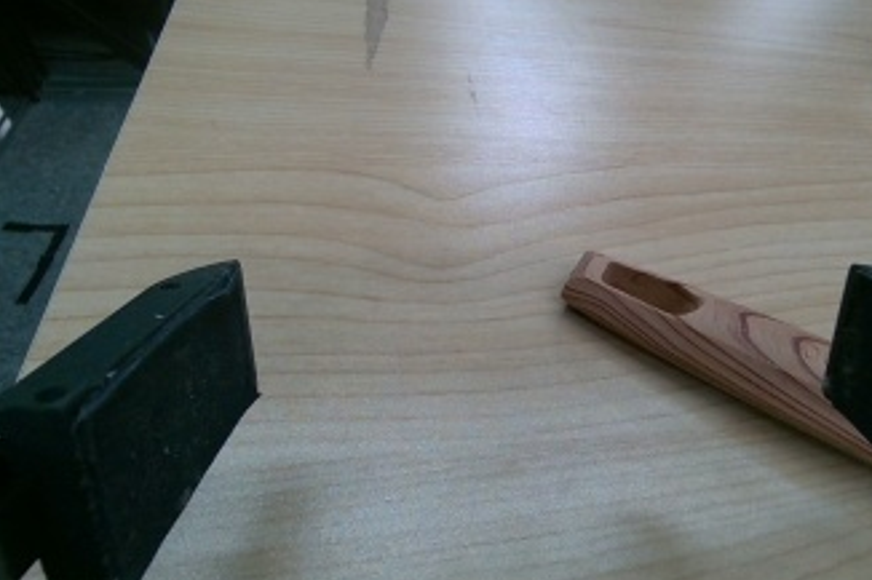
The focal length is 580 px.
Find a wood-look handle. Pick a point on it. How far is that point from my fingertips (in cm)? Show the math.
Where the fingertips would meet: pixel (530, 283), depth ≈ 11.2 cm
Wood-look handle: pixel (739, 348), depth ≈ 12.6 cm
Forward = object depth − fingertip depth = 12.6 − 11.2 = 1.4 cm
Right of the fingertips ≈ 4.7 cm
Down from the fingertips ≈ 1.5 cm
Straight-line distance = √(forward² + right² + down²) = √(1.4² + 4.7² + 1.5²) = 5.1 cm
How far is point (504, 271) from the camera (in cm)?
14.9
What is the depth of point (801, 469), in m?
0.123
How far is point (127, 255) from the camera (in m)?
0.139
